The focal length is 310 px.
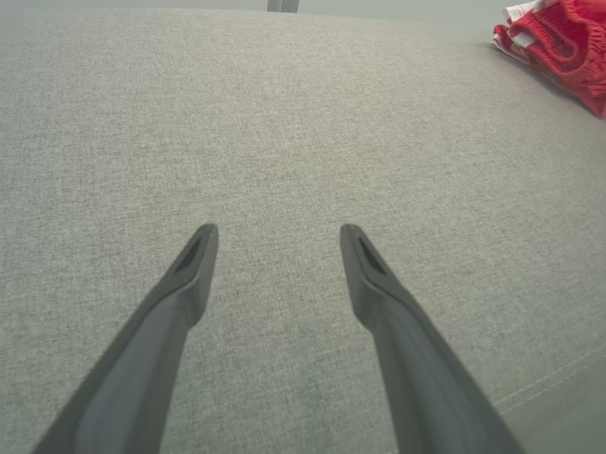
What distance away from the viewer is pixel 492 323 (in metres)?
0.176

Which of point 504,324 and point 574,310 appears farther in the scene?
point 574,310

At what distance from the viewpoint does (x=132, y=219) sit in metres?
0.145

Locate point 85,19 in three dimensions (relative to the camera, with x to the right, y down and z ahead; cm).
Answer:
(-21.3, -20.6, 26.6)

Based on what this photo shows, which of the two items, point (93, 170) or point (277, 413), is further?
point (93, 170)

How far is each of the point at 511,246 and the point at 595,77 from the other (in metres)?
0.273

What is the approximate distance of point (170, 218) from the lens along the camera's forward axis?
15.0 centimetres

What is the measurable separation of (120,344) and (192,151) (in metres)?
0.141

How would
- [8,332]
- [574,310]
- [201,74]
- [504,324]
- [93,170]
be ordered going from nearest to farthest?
[8,332], [93,170], [504,324], [574,310], [201,74]

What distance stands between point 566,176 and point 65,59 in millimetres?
405

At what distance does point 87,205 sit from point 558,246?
0.936ft

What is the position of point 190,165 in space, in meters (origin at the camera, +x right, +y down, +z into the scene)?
(-0.065, -0.036, 0.172)

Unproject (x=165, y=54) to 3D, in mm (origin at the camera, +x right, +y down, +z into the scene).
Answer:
(-115, -146, 240)

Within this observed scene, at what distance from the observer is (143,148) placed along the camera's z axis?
0.561ft

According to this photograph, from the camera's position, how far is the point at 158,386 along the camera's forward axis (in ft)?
0.207

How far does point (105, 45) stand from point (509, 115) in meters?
0.362

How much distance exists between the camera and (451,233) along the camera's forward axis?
19.4 centimetres

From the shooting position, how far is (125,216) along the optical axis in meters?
0.145

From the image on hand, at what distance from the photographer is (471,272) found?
0.606 ft

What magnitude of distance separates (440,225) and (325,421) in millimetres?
127

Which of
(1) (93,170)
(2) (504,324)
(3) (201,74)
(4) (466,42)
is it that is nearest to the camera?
(1) (93,170)

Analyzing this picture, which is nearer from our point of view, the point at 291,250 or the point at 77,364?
the point at 77,364

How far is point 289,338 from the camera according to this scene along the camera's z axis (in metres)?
0.139
